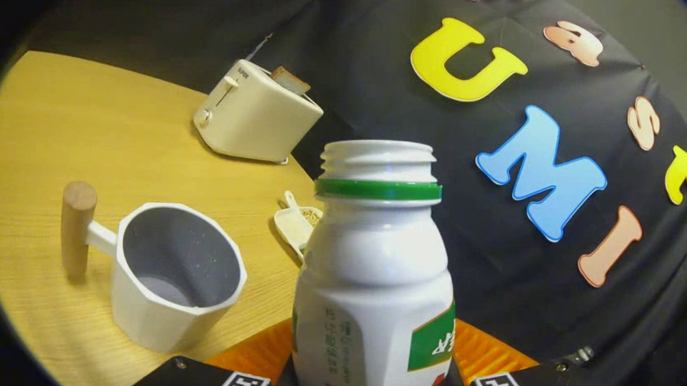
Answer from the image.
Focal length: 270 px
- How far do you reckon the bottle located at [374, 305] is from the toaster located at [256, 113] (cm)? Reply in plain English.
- Around 46.3 centimeters.
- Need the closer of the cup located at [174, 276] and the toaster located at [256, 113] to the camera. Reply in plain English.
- The cup is nearer the lens.
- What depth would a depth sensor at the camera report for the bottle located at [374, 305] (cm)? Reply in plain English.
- Somewhere near 6.8 centimeters.
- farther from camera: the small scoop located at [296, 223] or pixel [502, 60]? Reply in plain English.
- Pixel [502, 60] lies farther out.
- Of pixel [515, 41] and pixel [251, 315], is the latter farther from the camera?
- No
